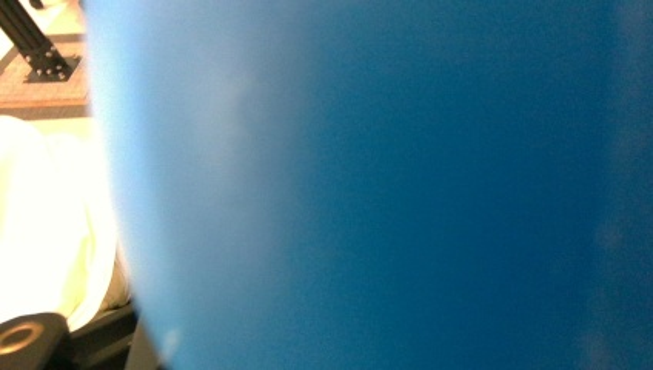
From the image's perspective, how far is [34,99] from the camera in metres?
1.222

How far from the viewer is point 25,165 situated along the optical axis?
0.970 ft

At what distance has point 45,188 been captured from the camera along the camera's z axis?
0.962 feet

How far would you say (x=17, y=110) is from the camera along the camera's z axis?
47.18 inches

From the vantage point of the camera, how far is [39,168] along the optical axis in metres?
0.300

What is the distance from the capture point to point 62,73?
50.65 inches

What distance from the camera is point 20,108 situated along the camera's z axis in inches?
47.32

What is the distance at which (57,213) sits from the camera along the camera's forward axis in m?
0.287

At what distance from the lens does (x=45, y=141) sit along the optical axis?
318mm
